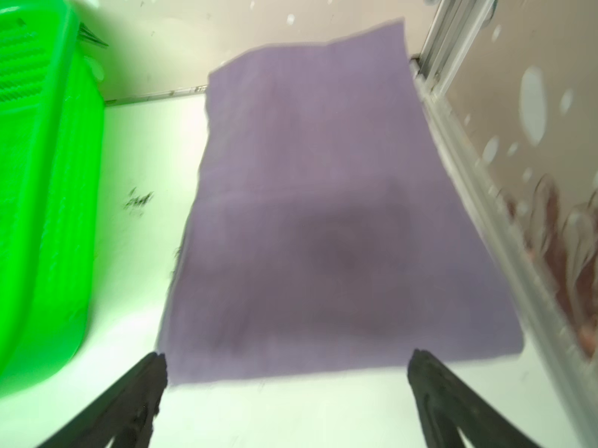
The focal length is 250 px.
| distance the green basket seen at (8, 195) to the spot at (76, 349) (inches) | 8 |
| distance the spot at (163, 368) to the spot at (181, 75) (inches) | 14 |
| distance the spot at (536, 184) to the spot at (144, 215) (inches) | 16 |
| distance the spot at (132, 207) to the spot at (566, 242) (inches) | 17 |
